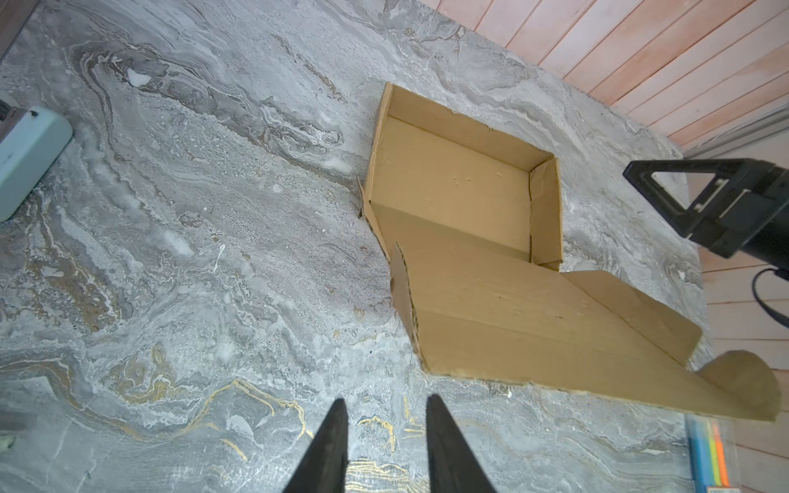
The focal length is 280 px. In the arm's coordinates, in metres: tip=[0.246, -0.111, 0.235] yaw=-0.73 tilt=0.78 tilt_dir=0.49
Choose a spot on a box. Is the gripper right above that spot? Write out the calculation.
Box: at (461, 201)
Where the gripper would land: (316, 358)
Offset right in the image ≈ 0.197 m
Offset up in the image ≈ 0.198 m
Image right, in the arm's axes = (cos(yaw), sin(yaw)) = (cos(-0.73), sin(-0.73)) = (0.745, -0.667)
Image up, in the arm's axes = (-sin(yaw), cos(yaw)) = (0.667, 0.745)
Move = offset right × image right + offset up × image up = 0.197 × (0.745, -0.667) + 0.198 × (0.667, 0.745) = (0.279, 0.016) m
Goal = tip + move = (0.246, -0.111) + (0.279, 0.016) = (0.525, -0.095) m
Length of the move = √(0.279² + 0.016²) = 0.279 m
Lined up (within 0.02 m)? 0.279 ≥ 0.02, so no
